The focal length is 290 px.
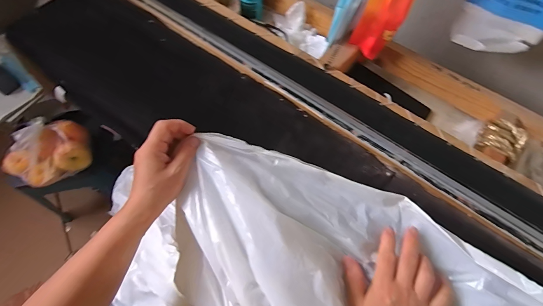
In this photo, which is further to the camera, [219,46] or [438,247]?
[219,46]

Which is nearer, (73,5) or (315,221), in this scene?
(315,221)

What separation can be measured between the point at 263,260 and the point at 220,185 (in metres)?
0.106

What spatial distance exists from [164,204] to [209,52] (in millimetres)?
325

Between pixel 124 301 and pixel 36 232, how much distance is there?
0.851 meters

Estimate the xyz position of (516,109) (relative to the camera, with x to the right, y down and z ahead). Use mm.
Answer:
(391, -70, 457)

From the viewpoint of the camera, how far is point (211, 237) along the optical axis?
1.134 feet

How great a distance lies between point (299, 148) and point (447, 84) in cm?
27.6

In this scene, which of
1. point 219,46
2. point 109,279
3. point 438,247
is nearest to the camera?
point 109,279

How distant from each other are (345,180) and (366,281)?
139mm

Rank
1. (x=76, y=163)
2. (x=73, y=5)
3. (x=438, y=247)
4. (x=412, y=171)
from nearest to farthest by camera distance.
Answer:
1. (x=438, y=247)
2. (x=412, y=171)
3. (x=73, y=5)
4. (x=76, y=163)

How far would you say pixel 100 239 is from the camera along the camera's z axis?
0.340m

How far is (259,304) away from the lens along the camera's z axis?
333mm

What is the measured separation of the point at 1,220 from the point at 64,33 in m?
0.866

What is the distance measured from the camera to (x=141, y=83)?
0.927 metres

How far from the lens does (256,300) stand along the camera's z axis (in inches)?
13.13

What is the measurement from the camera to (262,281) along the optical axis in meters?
0.334

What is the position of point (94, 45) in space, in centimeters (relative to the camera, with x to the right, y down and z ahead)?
(-47.6, -28.7, 75.6)

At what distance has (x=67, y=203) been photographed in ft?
3.493

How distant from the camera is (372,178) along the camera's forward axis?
1.543 ft

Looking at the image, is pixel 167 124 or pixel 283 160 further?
pixel 283 160

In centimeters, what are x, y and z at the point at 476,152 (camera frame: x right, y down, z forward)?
(27.7, -0.1, 38.9)

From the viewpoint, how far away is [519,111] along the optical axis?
0.455 metres
